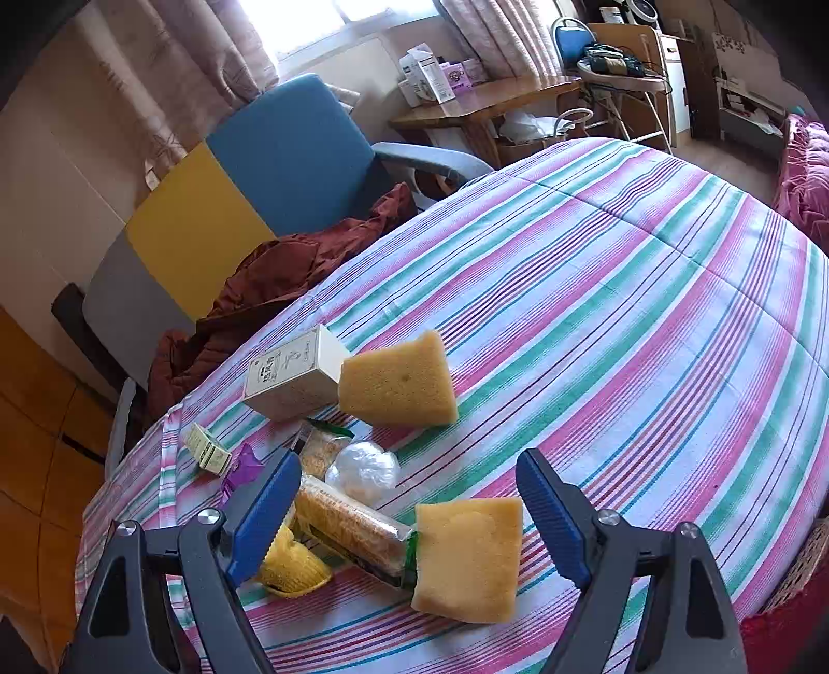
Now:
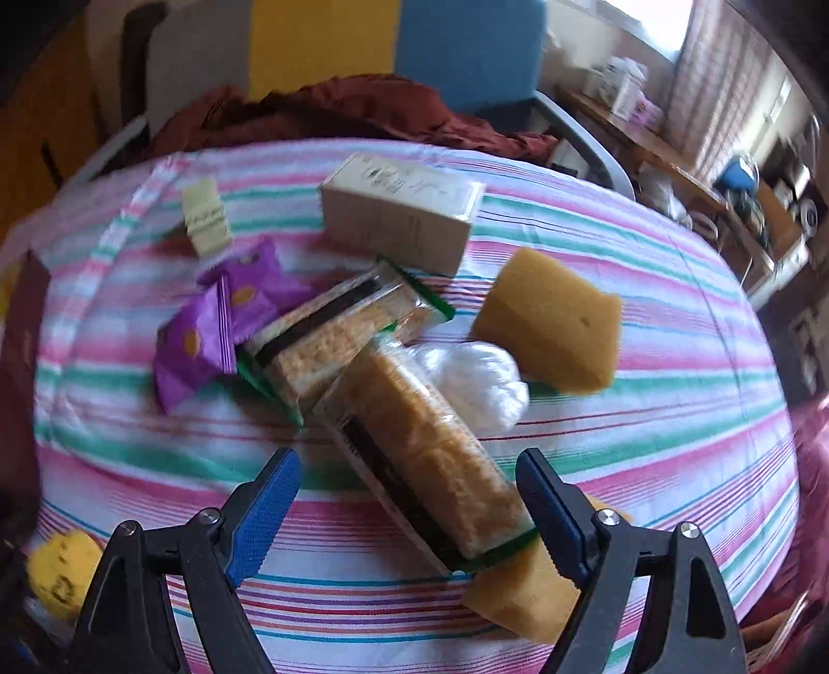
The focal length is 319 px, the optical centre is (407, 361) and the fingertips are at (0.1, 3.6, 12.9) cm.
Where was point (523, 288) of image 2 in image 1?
[352, 392]
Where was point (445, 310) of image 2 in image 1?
[343, 429]
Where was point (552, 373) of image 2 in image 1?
[420, 423]
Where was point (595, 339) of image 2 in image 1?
[422, 383]
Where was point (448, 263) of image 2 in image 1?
[336, 392]
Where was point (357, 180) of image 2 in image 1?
[256, 383]
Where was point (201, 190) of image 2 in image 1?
[193, 434]
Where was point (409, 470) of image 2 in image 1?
[340, 539]
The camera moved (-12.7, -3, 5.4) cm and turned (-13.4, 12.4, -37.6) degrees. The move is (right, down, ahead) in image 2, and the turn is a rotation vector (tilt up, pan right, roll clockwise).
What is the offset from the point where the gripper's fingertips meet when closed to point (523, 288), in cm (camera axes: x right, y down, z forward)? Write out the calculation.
Same point in image 1: (352, 392)
Lens distortion: small
Without the rotation = (352, 392) rotated by (13.4, -12.4, 37.6) degrees = (297, 255)
Shift in x = 297 - 523 = -226 px
Pixels from centre = 297 - 407 = -110 px
Depth = (focal length * move right - pixels from centre * move ahead) / shift = (319 * (-12.7) - (-110) * 5.4) / (-226) = (-4051.3 - (-594)) / (-226) = -3457.3 / (-226) = 15.3 cm
Right of the camera: about 5.9 cm
Down from the camera: about -3.8 cm
From the fingertips = (right, down, depth) - fingertips = (5.9, -3.8, 15.3) - (0.1, 3.6, 12.9) = (5.8, -7.4, 2.4) cm
Is that point where the fingertips would close? no
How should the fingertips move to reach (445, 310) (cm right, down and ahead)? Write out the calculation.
Same point in image 1: (343, 429)
Lens distortion: small
Without the rotation = (343, 429) rotated by (13.4, -12.4, 37.6) degrees = (265, 281)
Shift in x = 265 - 445 = -180 px
Pixels from centre = 265 - 407 = -142 px
Depth = (focal length * move right - pixels from centre * move ahead) / shift = (319 * (-12.7) - (-142) * 5.4) / (-180) = (-4051.3 - (-766.8)) / (-180) = -3284.5 / (-180) = 18.2 cm
Right of the camera = (x - centre x) * depth / focal length = (445 - 407) * 18.2 / 319 = 2.2 cm
Down from the camera = (y - centre y) * depth / focal length = (310 - 361) * 18.2 / 319 = -2.9 cm
From the fingertips = (right, down, depth) - fingertips = (2.2, -2.9, 18.2) - (0.1, 3.6, 12.9) = (2.1, -6.5, 5.3) cm
Is that point where the fingertips would close? no
